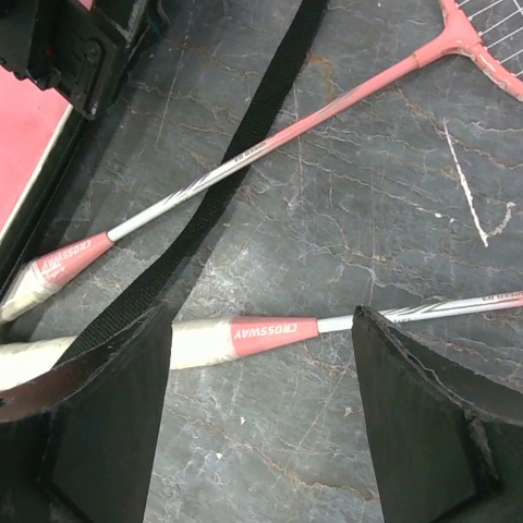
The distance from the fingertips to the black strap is 14.4cm.
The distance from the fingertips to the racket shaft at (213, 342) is 10.1cm.
